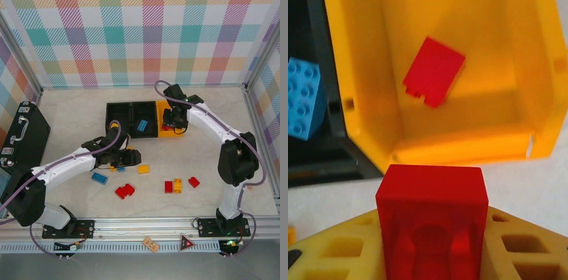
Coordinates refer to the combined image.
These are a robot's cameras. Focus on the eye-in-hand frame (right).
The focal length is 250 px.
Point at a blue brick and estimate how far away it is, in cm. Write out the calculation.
Pixel: (298, 99)
Endpoints: (296, 137), (311, 62)
Size in pixels = √((311 − 296)² + (137 − 62)²) = 76 px
True size ≈ 6.5 cm
Distance from the camera = focal length × true size ÷ size in pixels = 250 × 6.5 ÷ 76 = 21.4 cm
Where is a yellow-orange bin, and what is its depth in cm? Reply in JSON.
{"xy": [542, 71], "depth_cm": 13.7}
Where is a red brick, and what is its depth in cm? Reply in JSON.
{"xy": [432, 229], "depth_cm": 7.3}
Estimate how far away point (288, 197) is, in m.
0.246
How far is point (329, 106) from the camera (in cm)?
14.4
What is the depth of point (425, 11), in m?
0.206
